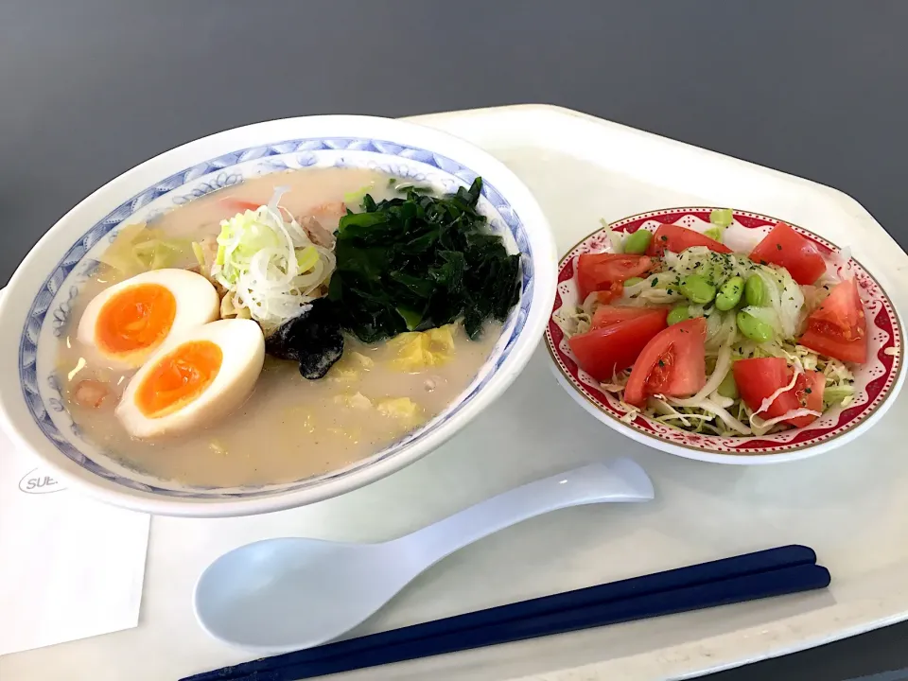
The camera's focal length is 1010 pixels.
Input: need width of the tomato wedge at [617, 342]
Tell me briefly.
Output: Probably around 24 mm.
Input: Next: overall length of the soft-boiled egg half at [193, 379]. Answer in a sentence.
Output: My estimate is 55 mm.
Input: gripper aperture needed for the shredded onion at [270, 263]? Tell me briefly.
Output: About 39 mm.
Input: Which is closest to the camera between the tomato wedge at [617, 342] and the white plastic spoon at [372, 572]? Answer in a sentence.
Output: It's the white plastic spoon.
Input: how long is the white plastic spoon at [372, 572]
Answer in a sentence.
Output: It measures roughly 150 mm.
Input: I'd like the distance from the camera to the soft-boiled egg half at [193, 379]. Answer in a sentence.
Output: It's 336 mm away.
